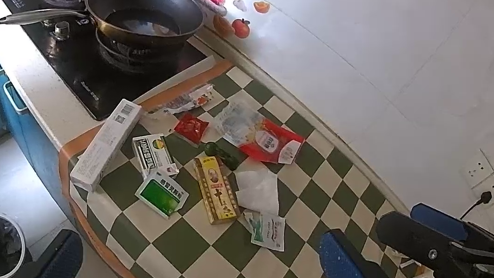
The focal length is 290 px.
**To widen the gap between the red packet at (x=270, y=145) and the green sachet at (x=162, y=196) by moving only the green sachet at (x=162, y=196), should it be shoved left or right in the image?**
Left

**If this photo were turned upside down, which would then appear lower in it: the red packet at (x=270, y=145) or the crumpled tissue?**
The red packet

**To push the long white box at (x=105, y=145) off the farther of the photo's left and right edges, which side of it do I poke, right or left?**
Left

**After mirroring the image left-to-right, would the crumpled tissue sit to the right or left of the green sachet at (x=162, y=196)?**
Left

